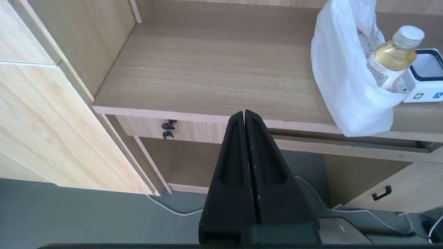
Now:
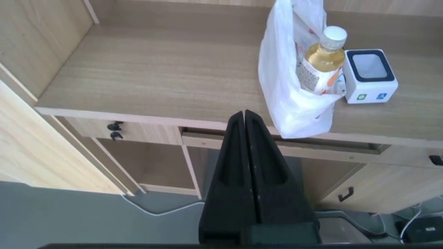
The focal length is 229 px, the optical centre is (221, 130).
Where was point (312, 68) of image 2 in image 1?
[381, 67]
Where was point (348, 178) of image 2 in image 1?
[388, 177]
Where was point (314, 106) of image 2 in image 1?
[386, 105]
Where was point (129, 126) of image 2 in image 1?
[182, 125]
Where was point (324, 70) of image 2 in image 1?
[395, 69]
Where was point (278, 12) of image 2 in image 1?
[337, 12]
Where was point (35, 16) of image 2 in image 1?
[95, 15]
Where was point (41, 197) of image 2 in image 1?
[66, 197]
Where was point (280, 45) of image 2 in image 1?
[347, 45]
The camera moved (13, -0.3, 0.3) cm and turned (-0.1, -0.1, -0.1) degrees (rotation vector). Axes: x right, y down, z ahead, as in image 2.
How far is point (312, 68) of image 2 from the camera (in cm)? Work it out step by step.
Match in image 1: (381, 67)
Lens distortion: small
With the camera's turn undone = (381, 67) rotated by (0.1, 0.1, 0.1) degrees = (382, 67)
Shift in x = 382 − 312 = 70 px
Pixels from centre = 382 − 221 = 161 px
Depth = (focal length × move right − pixels from centre × move ahead) / shift = (229 × 13 − 161 × 0.3) / 70 = (2977 − 48.3) / 70 = 2928.7 / 70 = 41.8 cm
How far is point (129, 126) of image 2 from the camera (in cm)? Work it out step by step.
Match in image 1: (182, 125)
Lens distortion: small
With the camera's turn undone = (182, 125) rotated by (0.1, 0.1, 0.1) degrees = (182, 125)
Shift in x = 182 − 129 = 53 px
Pixels from centre = 182 − 221 = -39 px
Depth = (focal length × move right − pixels from centre × move ahead) / shift = (229 × 13 − (-39) × 0.3) / 53 = (2977 − (-11.7)) / 53 = 2988.7 / 53 = 56.4 cm
